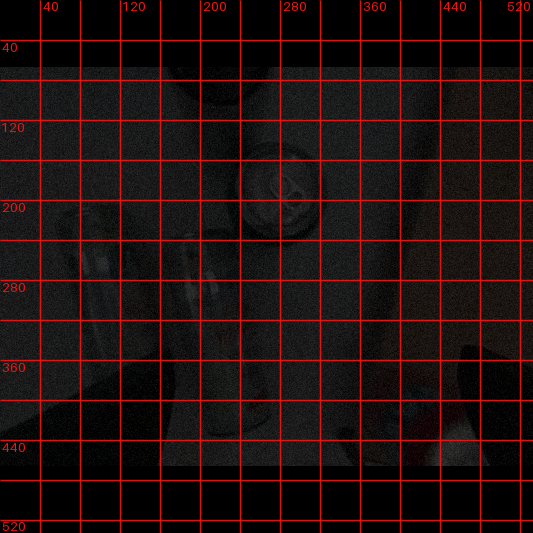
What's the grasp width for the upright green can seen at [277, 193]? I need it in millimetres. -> Something like 56 mm.
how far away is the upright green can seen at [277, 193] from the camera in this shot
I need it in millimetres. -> Close to 253 mm.
